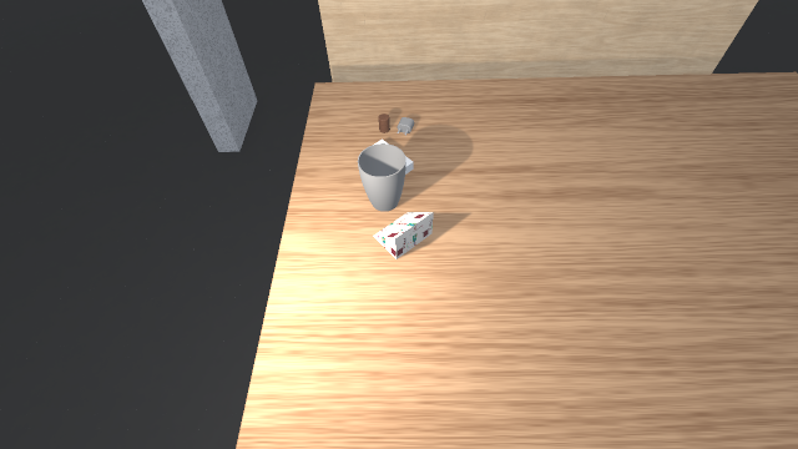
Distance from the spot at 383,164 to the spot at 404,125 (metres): 0.19
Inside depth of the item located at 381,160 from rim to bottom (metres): 0.12
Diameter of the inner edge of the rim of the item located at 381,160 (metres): 0.09
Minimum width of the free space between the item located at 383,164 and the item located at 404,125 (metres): 0.17
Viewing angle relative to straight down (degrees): 37
